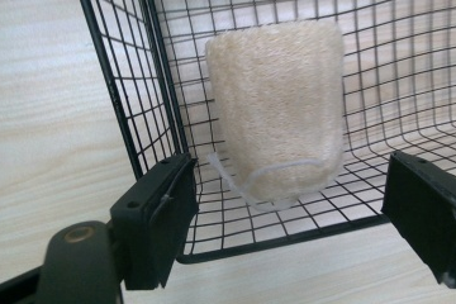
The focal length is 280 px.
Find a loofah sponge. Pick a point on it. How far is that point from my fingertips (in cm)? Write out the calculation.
Where the fingertips would meet: at (288, 167), depth: about 11.2 cm
Loofah sponge: at (275, 62), depth: about 11.0 cm
Ahead = object depth - fingertip depth = 11.0 - 11.2 = -0.2 cm
Right of the fingertips: about -0.5 cm
Down from the fingertips: about -4.2 cm
Total distance = sqrt(ahead^2 + right^2 + down^2) = sqrt((-0.2)^2 + (-0.5)^2 + (-4.2)^2) = 4.2 cm
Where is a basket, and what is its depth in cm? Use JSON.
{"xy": [437, 57], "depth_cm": 18.9}
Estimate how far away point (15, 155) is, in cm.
16.1
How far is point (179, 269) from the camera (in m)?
0.195
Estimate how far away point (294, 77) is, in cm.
11.3
